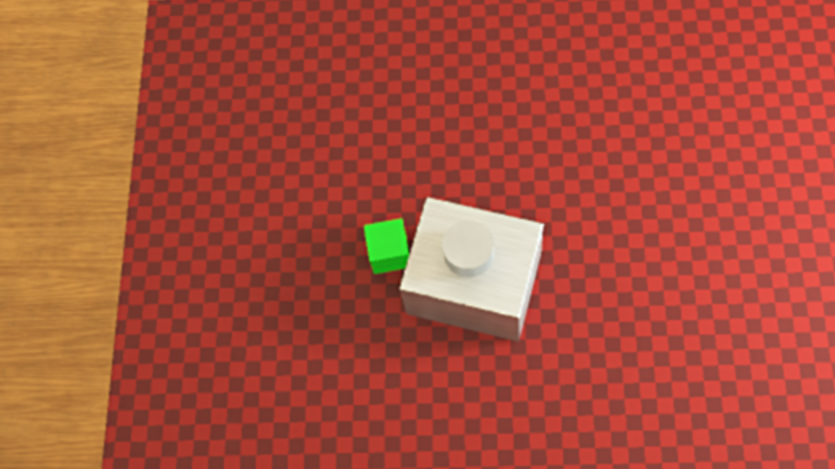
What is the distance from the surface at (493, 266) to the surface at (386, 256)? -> approx. 8 centimetres
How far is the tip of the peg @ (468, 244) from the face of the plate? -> approx. 2 centimetres
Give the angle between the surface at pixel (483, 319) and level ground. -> approx. 90°
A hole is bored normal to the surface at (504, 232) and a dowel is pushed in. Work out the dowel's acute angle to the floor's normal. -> approx. 0°
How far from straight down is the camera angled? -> approx. 21°
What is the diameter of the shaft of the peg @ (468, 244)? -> approx. 3 centimetres
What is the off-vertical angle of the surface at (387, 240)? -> approx. 90°
